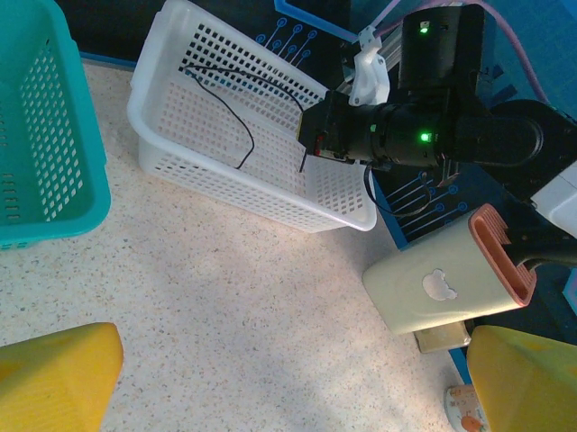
Query: Which of the spot at pixel (261, 116) and the spot at pixel (148, 374) is the camera farther from?
Result: the spot at pixel (261, 116)
Query: Compare the depth of the spot at pixel (445, 254) and the spot at pixel (40, 134); which is closer to the camera?
Result: the spot at pixel (40, 134)
Query: How far away from the viewer does the spot at pixel (378, 292) sit, in inches?
Result: around 22.2 inches
